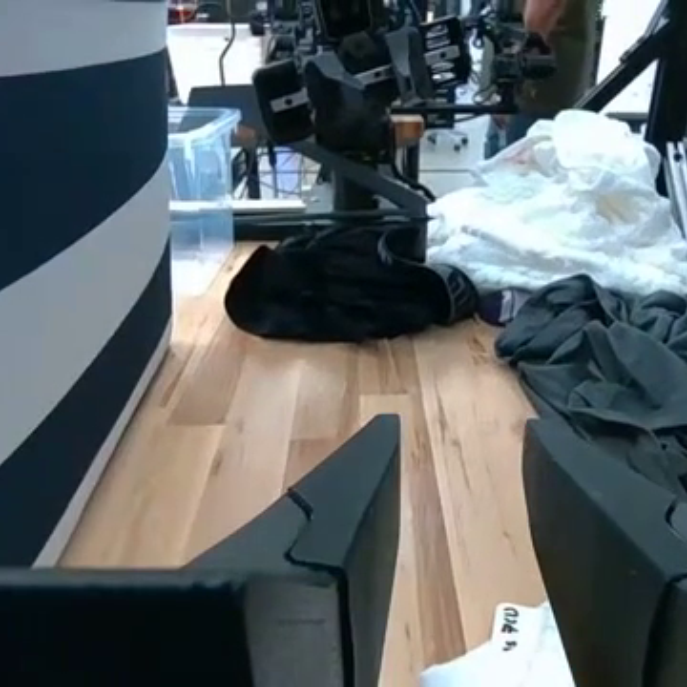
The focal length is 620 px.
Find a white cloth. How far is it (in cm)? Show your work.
Position in the image: (563, 212)
Opposite edges: (434, 202), (668, 202)
Apparent span = 668 - 434 = 234 px
Actual span ≈ 23.6 cm
Distance = focal length · actual span / apparent span = 620 · 23.6 / 234 = 62.5 cm
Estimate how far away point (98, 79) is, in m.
0.276
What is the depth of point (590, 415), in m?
0.383
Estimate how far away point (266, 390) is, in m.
0.448
